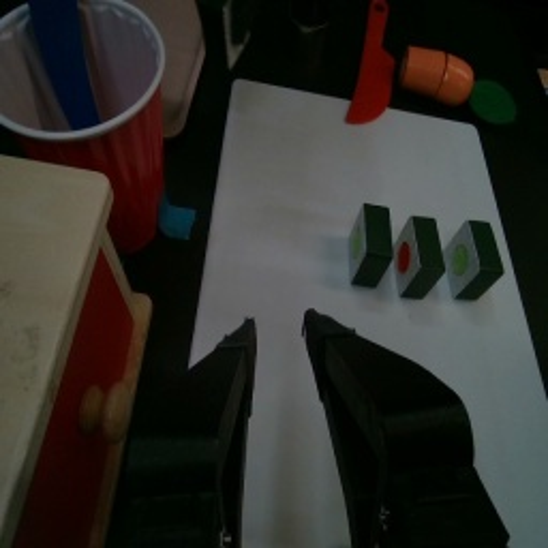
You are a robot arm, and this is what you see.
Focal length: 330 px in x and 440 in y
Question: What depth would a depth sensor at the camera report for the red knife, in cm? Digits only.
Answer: 35.9

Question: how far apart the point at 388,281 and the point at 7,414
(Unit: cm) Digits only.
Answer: 23.8

